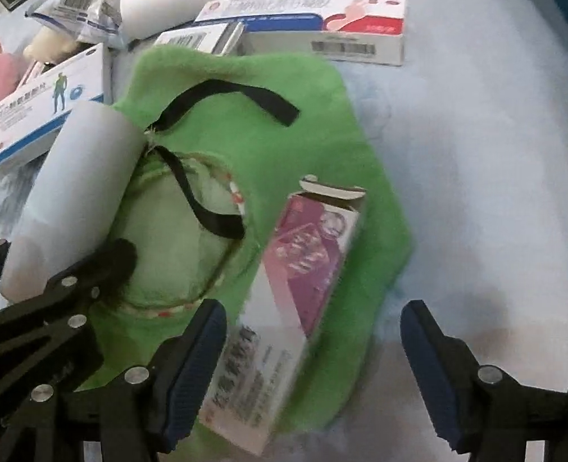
**Question:** Tell me the distance from the viewpoint to the spot at (258, 393). Answer in a sentence.
**Answer:** Relative to the camera, the spot at (258, 393) sits at a depth of 10.8 centimetres.

**Question:** Estimate depth: the spot at (362, 66). Answer in a sentence.
**Answer:** The spot at (362, 66) appears at a camera distance of 16.9 centimetres.

**Question:** how much deeper in the frame is the spot at (525, 0) than the spot at (285, 392)
Answer in a sentence.
**Answer:** The range offset of the spot at (525, 0) beyond the spot at (285, 392) is 5.2 centimetres.

**Question:** Tell me the depth offset from the spot at (168, 407) to the spot at (451, 77). Answer in a sentence.
**Answer:** The spot at (451, 77) is more remote from the camera than the spot at (168, 407) by 8.7 centimetres.

**Question:** Give the depth of the spot at (135, 179) relative to the camera. Answer in a sentence.
**Answer:** The distance between the lens and the spot at (135, 179) is 16.5 centimetres.

